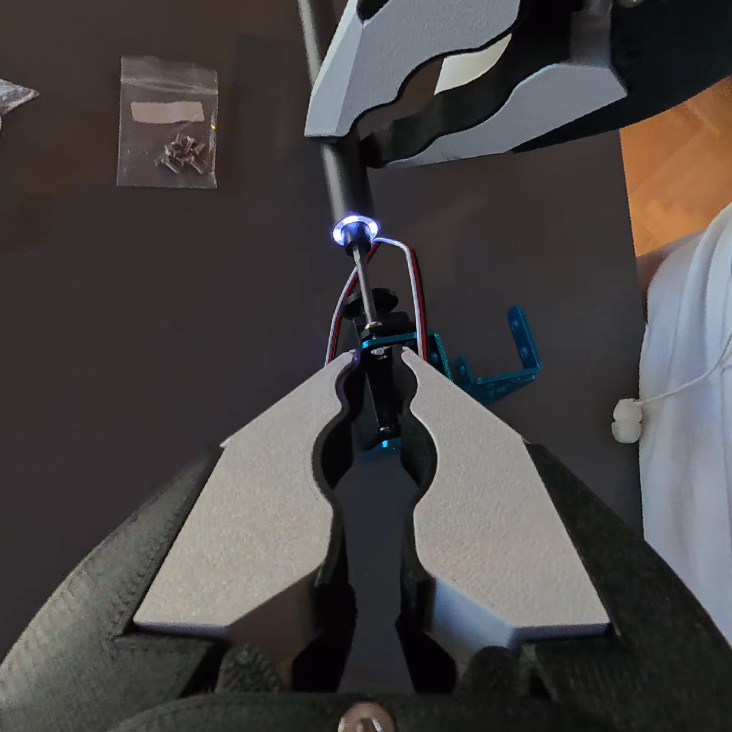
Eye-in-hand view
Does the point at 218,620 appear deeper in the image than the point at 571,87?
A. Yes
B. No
B.
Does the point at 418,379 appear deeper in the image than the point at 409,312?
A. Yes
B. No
B.
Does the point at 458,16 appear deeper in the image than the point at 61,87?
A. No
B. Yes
A.
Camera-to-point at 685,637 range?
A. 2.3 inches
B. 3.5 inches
A.
